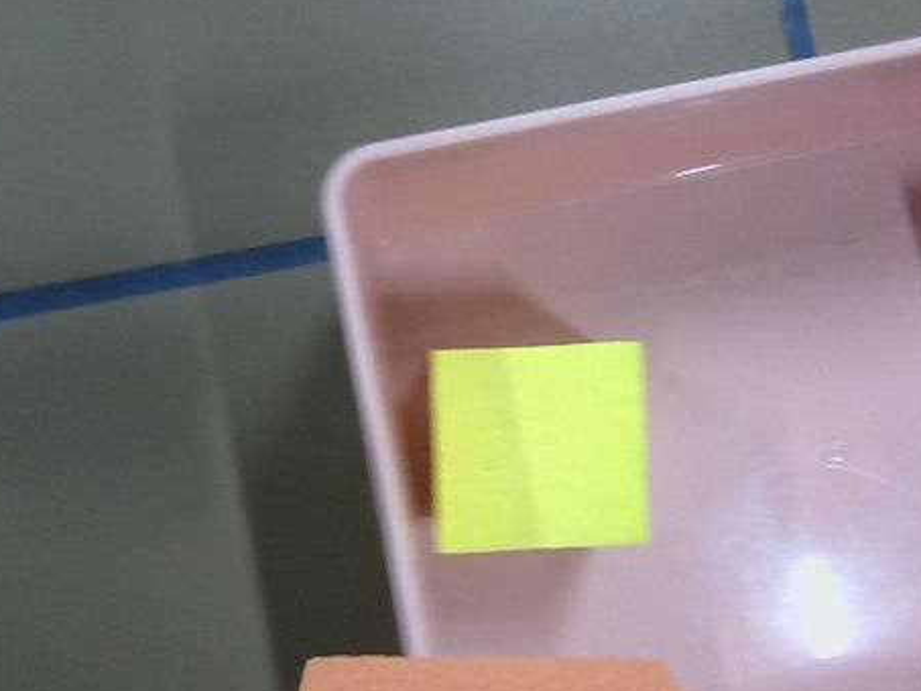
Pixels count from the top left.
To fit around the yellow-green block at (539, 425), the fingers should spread 6.4 centimeters.
